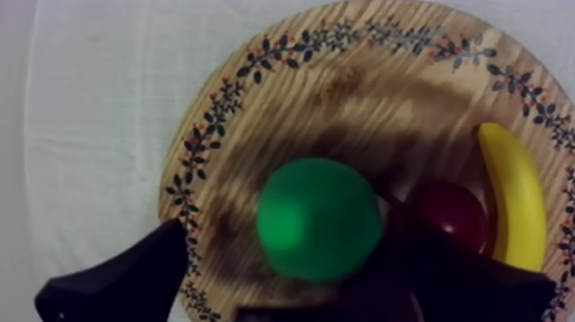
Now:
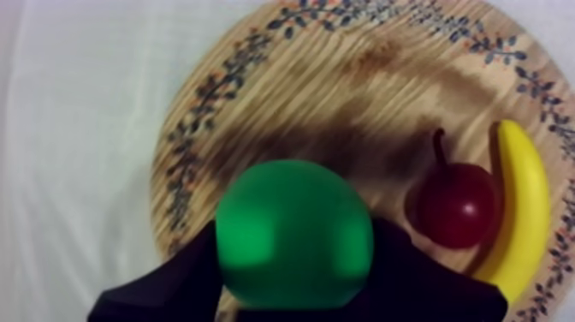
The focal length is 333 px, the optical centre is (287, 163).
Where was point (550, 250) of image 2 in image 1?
[558, 244]
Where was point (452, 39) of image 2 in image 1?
[415, 52]
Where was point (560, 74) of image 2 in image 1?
[536, 61]
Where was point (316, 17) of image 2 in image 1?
[280, 57]
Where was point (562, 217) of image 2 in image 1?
[566, 208]
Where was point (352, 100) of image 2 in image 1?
[328, 130]
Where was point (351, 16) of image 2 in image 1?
[312, 50]
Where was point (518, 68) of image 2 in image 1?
[489, 66]
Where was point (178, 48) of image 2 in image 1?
[164, 105]
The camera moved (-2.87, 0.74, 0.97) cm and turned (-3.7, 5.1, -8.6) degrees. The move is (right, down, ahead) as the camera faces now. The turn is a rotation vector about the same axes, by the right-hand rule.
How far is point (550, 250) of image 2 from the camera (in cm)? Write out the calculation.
Match in image 1: (558, 244)
Lens distortion: too large to triangulate
Depth ≈ 17.5 cm
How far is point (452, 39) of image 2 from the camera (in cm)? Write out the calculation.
Match in image 1: (415, 52)
Lens distortion: too large to triangulate
Depth ≈ 17.3 cm
